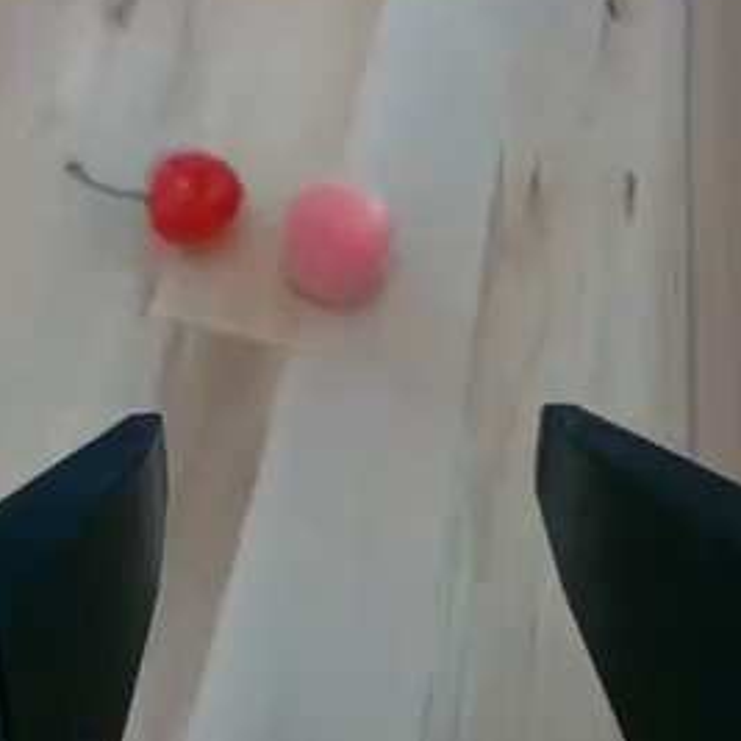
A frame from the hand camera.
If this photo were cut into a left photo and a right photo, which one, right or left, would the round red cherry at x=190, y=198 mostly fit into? Left
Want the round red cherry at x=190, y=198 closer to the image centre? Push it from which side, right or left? Left
